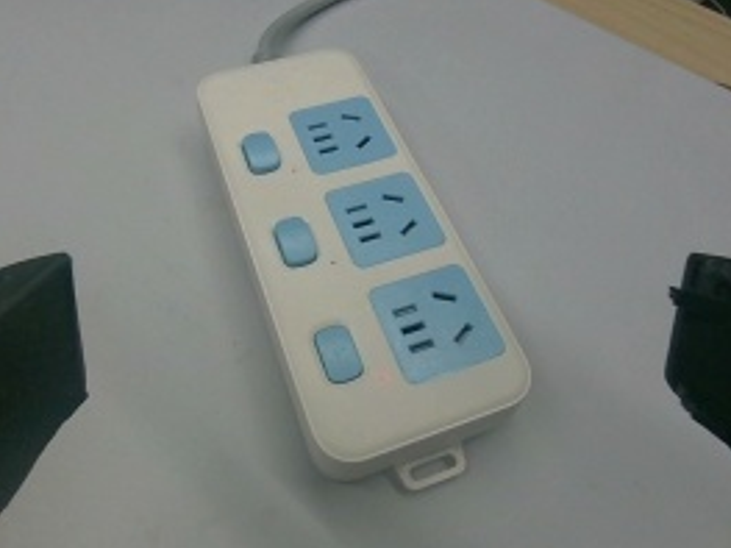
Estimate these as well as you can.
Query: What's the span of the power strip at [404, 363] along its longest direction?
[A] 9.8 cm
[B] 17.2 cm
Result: [B]
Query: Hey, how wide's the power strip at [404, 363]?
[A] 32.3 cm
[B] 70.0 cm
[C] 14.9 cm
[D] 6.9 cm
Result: [D]
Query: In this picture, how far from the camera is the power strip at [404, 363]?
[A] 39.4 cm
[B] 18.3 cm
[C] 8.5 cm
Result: [B]
